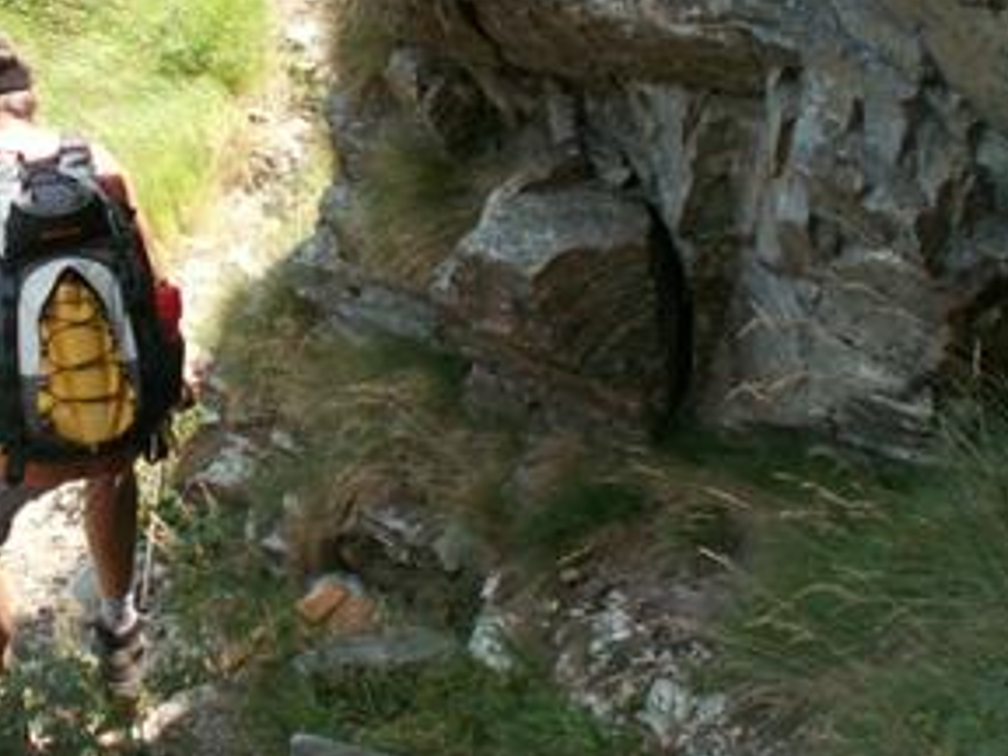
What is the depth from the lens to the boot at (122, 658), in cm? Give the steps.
Edges: (119, 621), (120, 701)
True size across the view ≈ 18.1 cm
Size in pixels = √((120 − 119)² + (701 − 621)²) = 80 px
Focal length ≈ 2260 px
Distance = focal length × true size / size in pixels = 2260 × 18.1 / 80 = 511.3 cm
